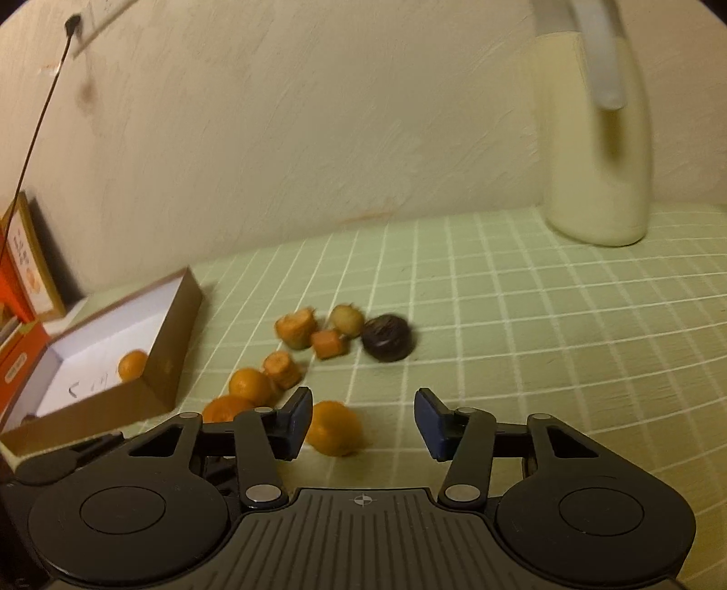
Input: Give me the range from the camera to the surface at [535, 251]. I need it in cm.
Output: about 30.8 centimetres
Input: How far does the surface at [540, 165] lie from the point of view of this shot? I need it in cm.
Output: about 36.9 centimetres
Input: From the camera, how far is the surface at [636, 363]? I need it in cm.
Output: about 17.5 centimetres
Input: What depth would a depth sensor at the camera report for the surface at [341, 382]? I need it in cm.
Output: about 24.1 centimetres
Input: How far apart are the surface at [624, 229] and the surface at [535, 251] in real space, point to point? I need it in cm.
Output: about 10.3 centimetres
